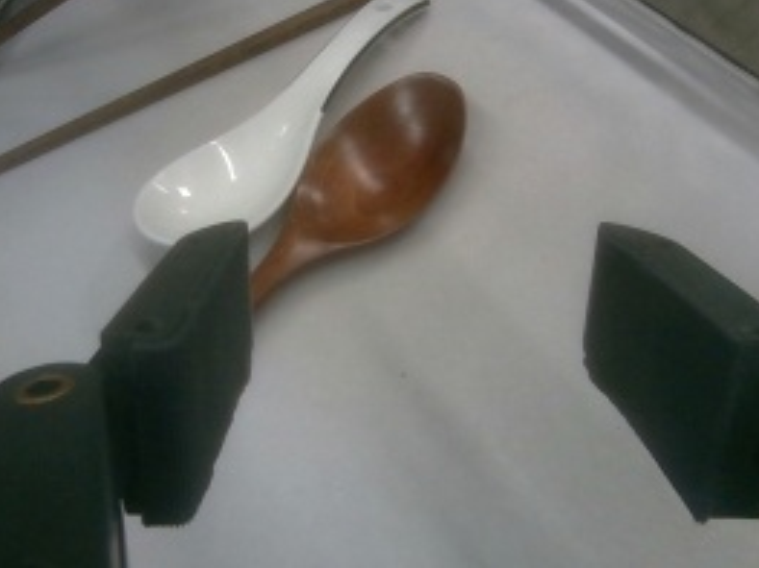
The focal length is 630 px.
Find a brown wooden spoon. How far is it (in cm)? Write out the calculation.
Location: (379, 168)
Edge pixels: (312, 153), (391, 232)
Size in the image = sqrt((391 - 312)^2 + (232 - 153)^2) = 112 px
Actual size: about 3.5 cm
Distance = focal length * actual size / size in the image = 630 * 3.5 / 112 = 19.7 cm
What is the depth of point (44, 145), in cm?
22.6
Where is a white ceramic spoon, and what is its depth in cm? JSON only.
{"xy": [229, 183], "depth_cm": 19.7}
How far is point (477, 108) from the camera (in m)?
0.213
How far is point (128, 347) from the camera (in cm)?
6.7
